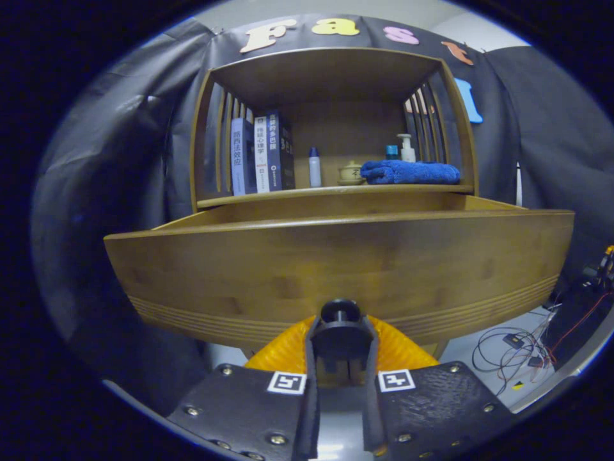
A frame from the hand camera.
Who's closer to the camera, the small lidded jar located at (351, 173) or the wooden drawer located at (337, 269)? wooden drawer
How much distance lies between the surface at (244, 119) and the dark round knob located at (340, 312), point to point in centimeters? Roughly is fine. 58
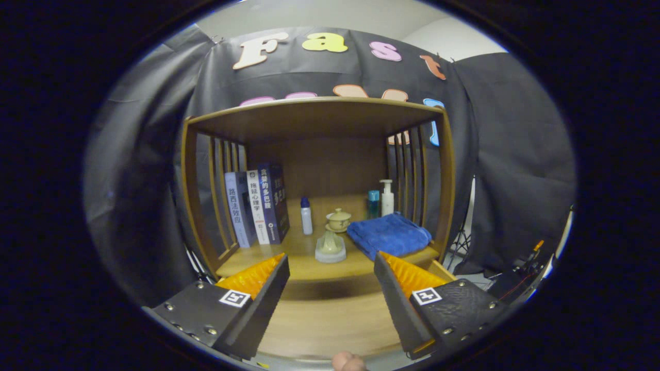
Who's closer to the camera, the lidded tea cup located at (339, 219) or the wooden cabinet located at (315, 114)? wooden cabinet
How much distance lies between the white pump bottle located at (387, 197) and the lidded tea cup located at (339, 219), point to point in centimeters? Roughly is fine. 19
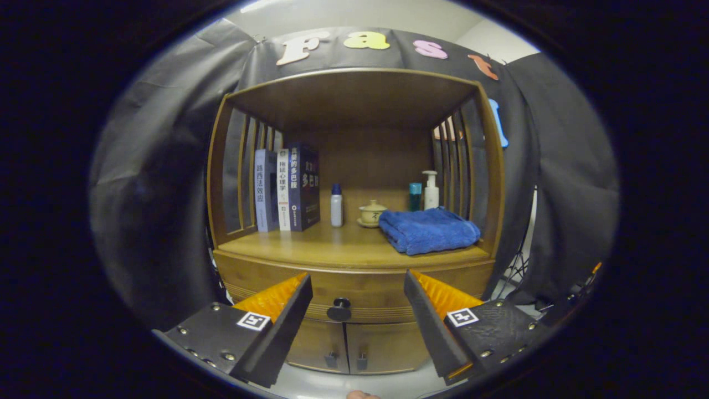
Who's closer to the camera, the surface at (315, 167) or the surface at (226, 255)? surface at (226, 255)
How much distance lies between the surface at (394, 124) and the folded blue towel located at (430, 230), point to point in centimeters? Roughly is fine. 42
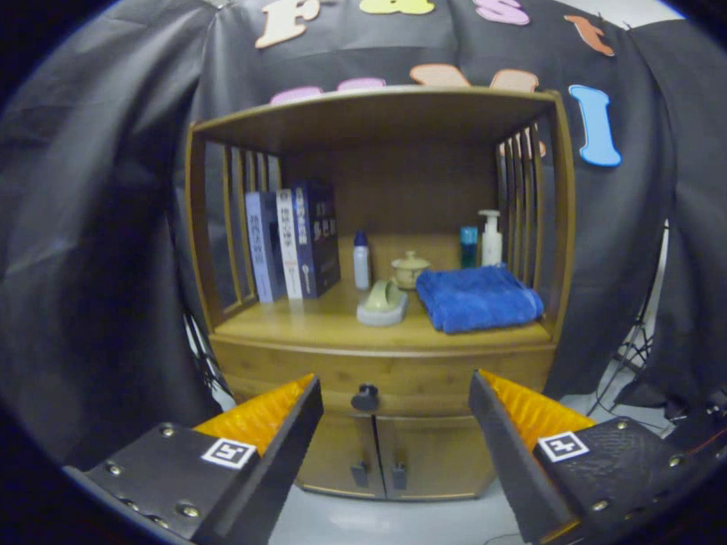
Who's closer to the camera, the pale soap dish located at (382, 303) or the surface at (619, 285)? pale soap dish located at (382, 303)
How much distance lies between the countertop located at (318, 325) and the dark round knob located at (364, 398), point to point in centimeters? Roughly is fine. 16
